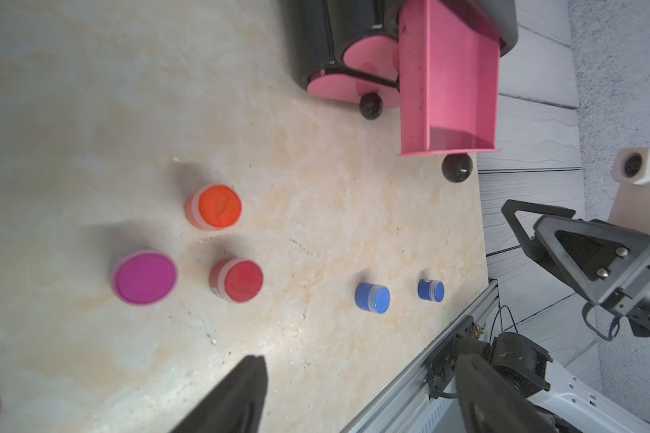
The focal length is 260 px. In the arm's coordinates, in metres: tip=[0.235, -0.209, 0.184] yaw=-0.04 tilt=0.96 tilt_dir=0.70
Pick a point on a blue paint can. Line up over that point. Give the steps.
Blue paint can: at (371, 294)
Where the gripper would land: (203, 299)
Error right in the picture ≈ 0.182 m
Error up in the picture ≈ -0.016 m
Picture right, in the arm's axes = (cos(yaw), sin(yaw)) = (cos(-0.04), sin(-0.04)) = (0.999, -0.040)
Picture up, in the arm's axes = (-sin(yaw), cos(yaw)) = (0.040, 0.999)
Move = error right × picture right + error up × picture up = 0.182 × (0.999, -0.040) + (-0.016) × (0.040, 0.999) = (0.181, -0.023) m
New position = tip + move = (0.235, -0.209) + (0.181, -0.023) = (0.416, -0.232) m
Distance to move = √(0.181² + (-0.023)²) = 0.182 m
Lined up already (within 0.02 m)? 0.182 ≥ 0.02, so no
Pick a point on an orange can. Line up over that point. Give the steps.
Orange can: at (215, 204)
Where the gripper would land: (203, 299)
Error right in the picture ≈ -0.007 m, after correcting for the viewing angle (in raw pixels, the point is right of the landing spot)
Error up in the picture ≈ 0.069 m
Picture right, in the arm's axes = (cos(yaw), sin(yaw)) = (cos(-0.04), sin(-0.04)) = (0.999, -0.040)
Picture up, in the arm's axes = (-sin(yaw), cos(yaw)) = (0.040, 0.999)
Move = error right × picture right + error up × picture up = -0.007 × (0.999, -0.040) + 0.069 × (0.040, 0.999) = (-0.004, 0.069) m
New position = tip + move = (0.235, -0.209) + (-0.004, 0.069) = (0.231, -0.140) m
Distance to move = √((-0.004)² + 0.069²) = 0.069 m
Lined up already (within 0.02 m)? 0.069 ≥ 0.02, so no
